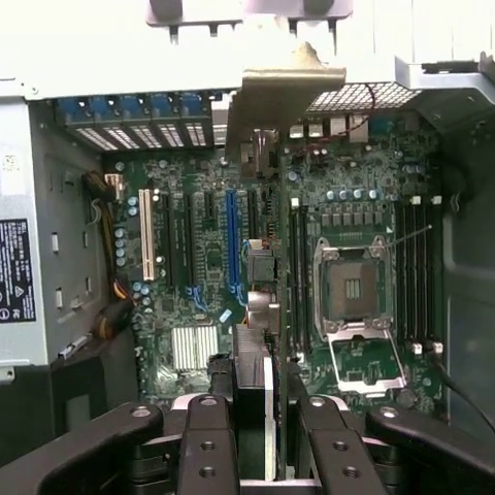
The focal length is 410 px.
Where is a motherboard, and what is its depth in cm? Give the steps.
Position in the image: (201, 222)
Opposite edges: (119, 275), (440, 263)
Span in pixels = √((440 - 119)² + (275 - 263)²) = 321 px
Physical span ≈ 31.5 cm
Distance from the camera = focal length · physical span / span in pixels = 410 · 31.5 / 321 = 40.2 cm
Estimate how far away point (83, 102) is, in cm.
27.6
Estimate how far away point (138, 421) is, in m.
0.10
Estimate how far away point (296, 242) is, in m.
0.40
